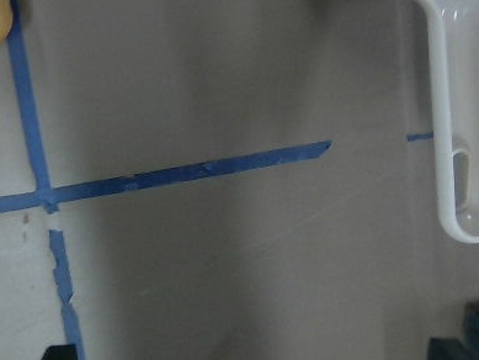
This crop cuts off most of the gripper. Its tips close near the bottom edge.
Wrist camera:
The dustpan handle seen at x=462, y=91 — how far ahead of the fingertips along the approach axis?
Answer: About 6.1 inches along the axis.
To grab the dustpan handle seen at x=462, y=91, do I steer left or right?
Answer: Right.
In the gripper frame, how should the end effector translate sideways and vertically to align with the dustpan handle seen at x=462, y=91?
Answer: It's 4.9 inches right and 2.9 inches up in the gripper's frame.
